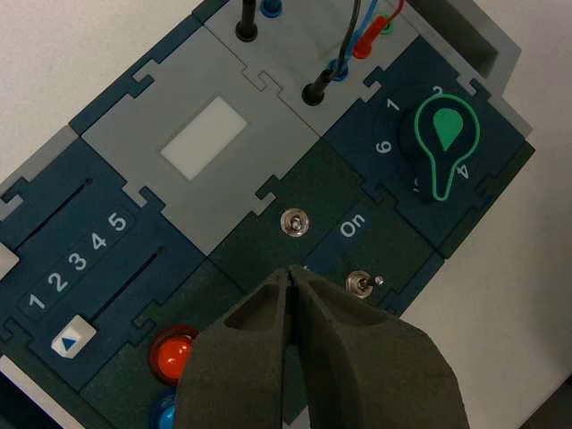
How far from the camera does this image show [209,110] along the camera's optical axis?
0.228 m

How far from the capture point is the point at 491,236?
0.350 meters

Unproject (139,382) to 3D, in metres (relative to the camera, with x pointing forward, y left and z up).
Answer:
(0.204, 0.079, -0.091)

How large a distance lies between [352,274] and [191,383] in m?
0.172

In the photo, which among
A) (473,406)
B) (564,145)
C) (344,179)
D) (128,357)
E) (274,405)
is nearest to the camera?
(274,405)

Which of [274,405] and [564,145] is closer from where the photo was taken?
[274,405]

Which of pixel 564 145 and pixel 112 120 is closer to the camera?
pixel 112 120

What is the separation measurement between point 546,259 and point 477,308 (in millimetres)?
81

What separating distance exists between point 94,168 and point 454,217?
21.8 cm

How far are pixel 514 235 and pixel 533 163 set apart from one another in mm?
70

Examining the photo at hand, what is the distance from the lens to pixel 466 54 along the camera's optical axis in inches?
10.80

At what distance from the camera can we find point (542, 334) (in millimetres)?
350

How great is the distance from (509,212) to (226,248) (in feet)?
0.887

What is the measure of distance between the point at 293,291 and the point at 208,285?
104 millimetres

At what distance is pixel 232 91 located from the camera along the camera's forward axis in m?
0.231

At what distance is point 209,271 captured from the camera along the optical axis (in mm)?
218

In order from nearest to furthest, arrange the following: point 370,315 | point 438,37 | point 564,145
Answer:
point 370,315
point 438,37
point 564,145

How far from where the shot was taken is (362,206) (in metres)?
0.239

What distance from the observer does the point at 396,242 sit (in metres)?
0.241

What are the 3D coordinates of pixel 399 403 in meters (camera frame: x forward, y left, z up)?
(0.070, -0.020, -0.034)

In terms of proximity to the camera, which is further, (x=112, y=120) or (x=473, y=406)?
(x=473, y=406)

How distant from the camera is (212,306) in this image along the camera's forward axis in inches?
8.50

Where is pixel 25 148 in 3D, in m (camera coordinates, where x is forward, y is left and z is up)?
(0.284, 0.200, 0.051)
